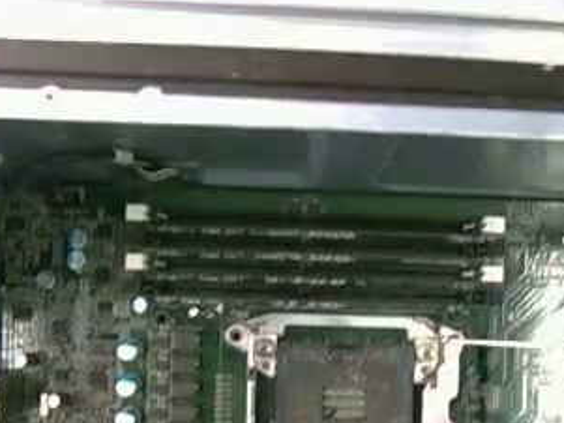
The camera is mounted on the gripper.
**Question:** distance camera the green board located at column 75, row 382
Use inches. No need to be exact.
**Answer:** 12

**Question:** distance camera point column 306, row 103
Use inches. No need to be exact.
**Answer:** 7

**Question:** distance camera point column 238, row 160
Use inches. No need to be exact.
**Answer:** 11

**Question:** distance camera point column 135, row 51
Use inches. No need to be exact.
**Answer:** 7

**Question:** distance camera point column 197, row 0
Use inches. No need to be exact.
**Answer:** 7

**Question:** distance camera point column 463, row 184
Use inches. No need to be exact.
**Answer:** 12

